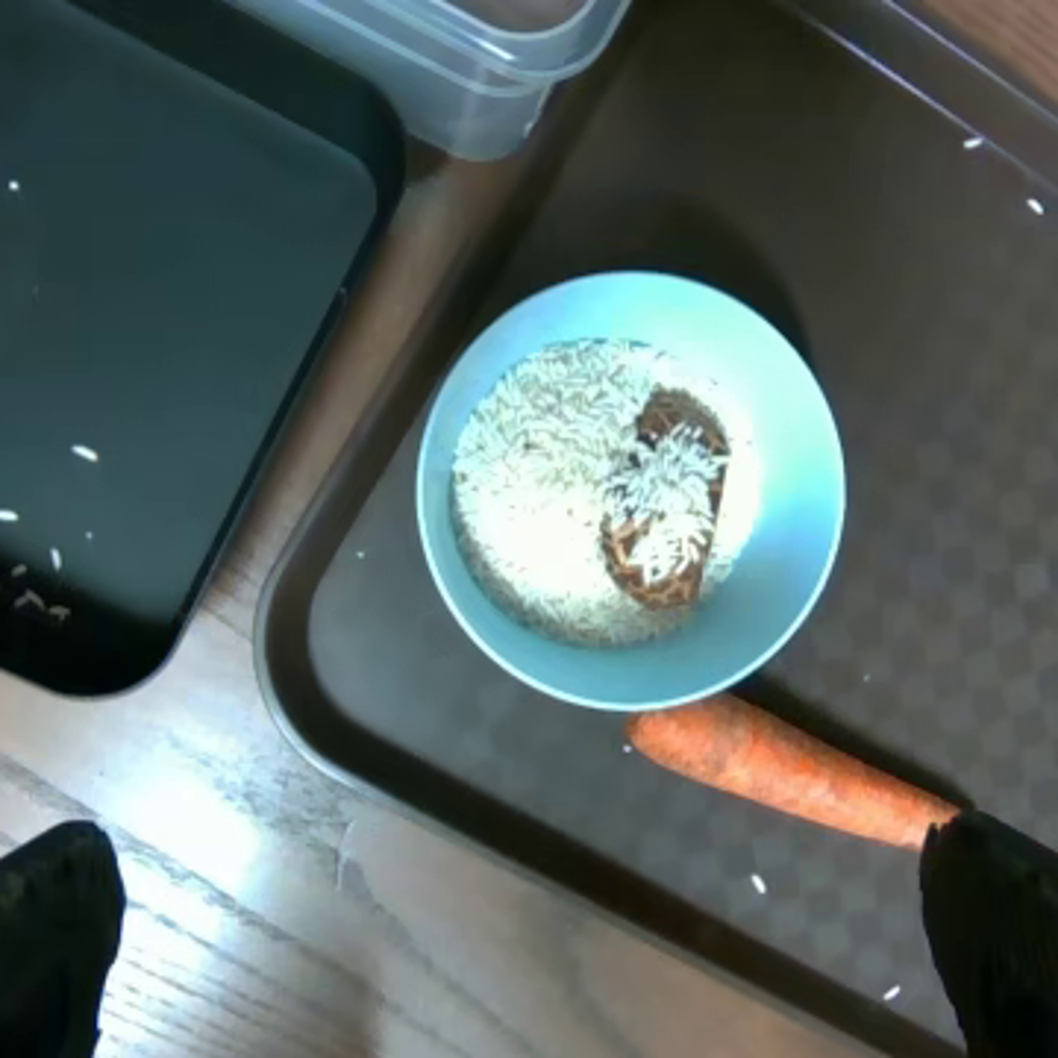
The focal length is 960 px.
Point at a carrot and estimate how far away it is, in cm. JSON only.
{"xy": [724, 745], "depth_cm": 28.6}
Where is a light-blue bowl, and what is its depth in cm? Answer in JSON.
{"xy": [645, 307], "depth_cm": 27.7}
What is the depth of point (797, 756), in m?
0.294
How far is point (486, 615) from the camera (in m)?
0.276
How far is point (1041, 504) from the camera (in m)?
0.327
